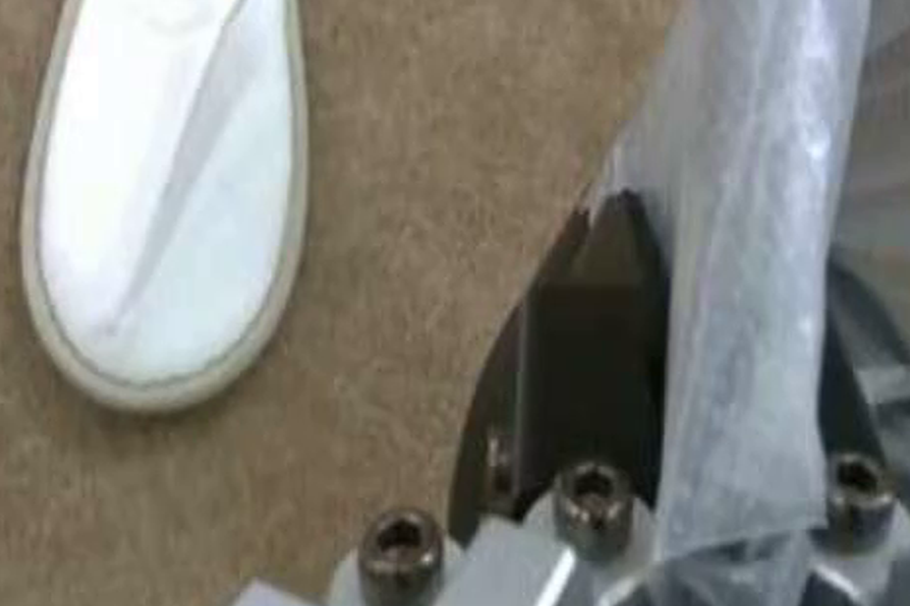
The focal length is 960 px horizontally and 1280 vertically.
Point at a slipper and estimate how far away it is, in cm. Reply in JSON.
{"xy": [166, 69], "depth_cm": 40.8}
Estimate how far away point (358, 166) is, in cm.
44.3
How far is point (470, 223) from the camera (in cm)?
45.2
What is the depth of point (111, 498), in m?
0.369
